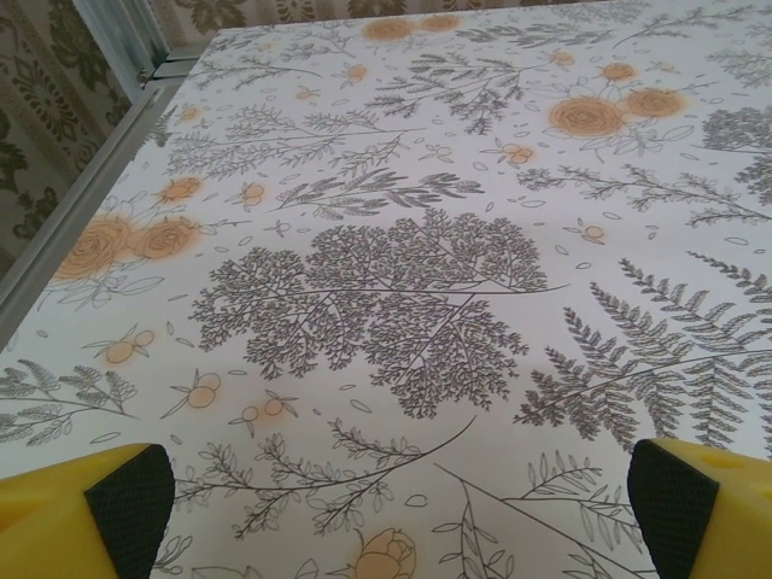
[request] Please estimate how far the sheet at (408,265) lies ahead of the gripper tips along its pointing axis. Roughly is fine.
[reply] Something like 13 centimeters.
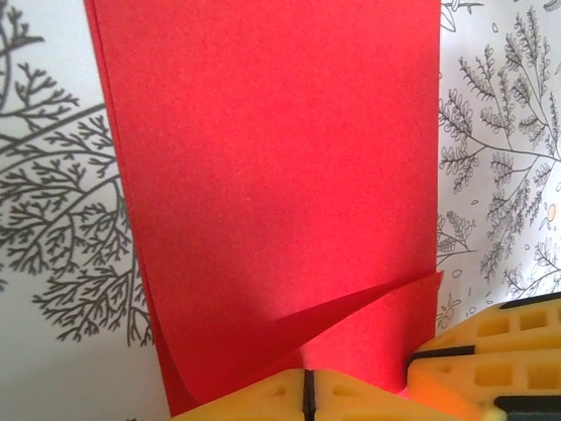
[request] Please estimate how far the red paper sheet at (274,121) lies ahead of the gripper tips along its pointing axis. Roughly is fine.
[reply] Something like 2 centimeters.
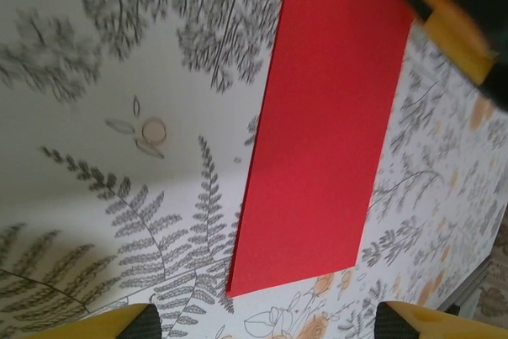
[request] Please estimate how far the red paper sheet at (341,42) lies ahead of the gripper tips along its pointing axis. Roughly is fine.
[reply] Something like 8 centimeters.
